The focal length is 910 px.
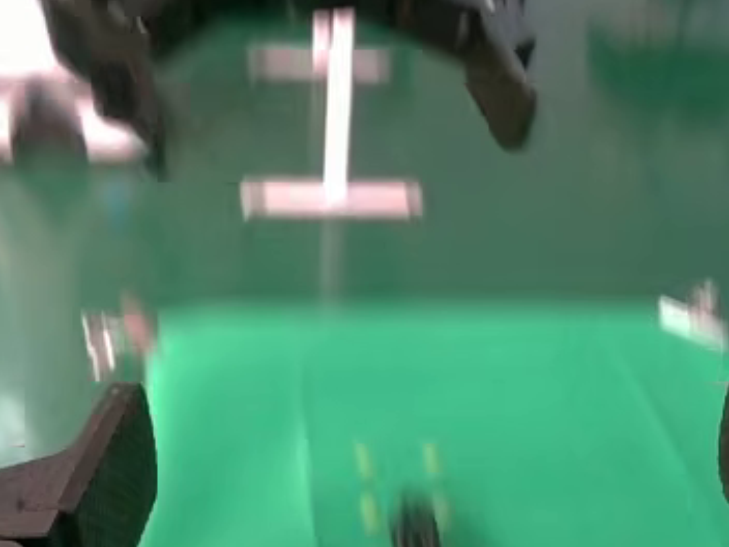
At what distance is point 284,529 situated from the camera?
0.702 metres

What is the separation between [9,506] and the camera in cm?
11.1

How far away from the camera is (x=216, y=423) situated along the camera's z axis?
0.796m

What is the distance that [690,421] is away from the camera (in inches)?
32.97

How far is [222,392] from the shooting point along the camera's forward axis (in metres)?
0.831

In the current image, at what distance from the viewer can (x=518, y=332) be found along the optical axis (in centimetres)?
93.4

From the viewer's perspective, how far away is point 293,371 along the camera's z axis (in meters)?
0.861

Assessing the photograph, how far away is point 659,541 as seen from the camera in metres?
0.712

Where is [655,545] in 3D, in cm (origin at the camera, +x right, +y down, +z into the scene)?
(23.5, 21.9, 70.7)

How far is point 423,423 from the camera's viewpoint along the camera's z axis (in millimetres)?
812
